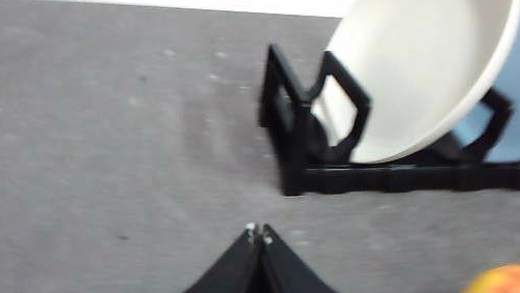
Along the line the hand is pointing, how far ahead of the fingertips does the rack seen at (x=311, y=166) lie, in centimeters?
roughly 22.1 centimeters
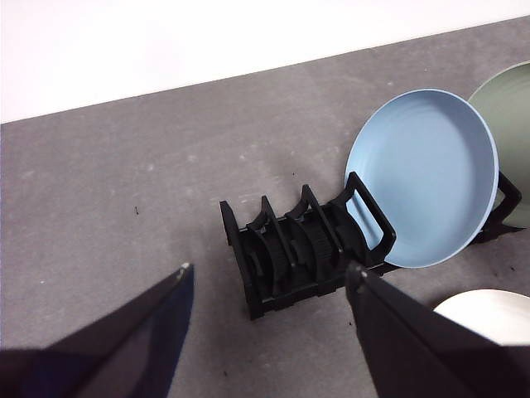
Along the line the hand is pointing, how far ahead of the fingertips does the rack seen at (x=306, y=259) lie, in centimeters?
roughly 29.7 centimeters
